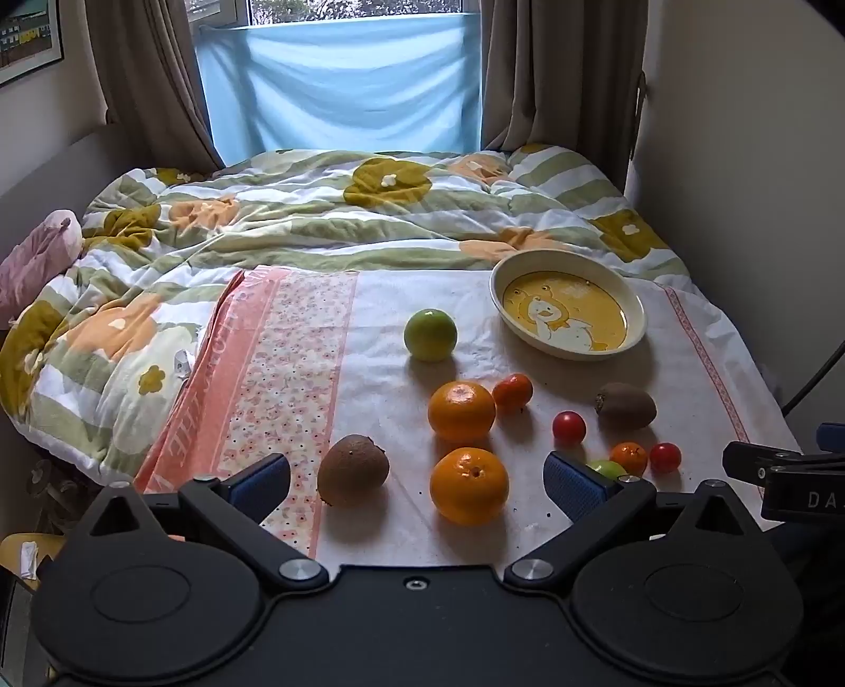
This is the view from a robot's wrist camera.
Please work out how wide the orange at (x=468, y=485) is.
1: 59 mm
2: 35 mm
3: 102 mm
1: 59 mm
What gripper opening do I need for the kiwi at (x=353, y=468)?
1: 62 mm
2: 32 mm
1: 62 mm
the depth at the cloth at (x=561, y=67)?
1: 2102 mm
2: 975 mm
2: 975 mm
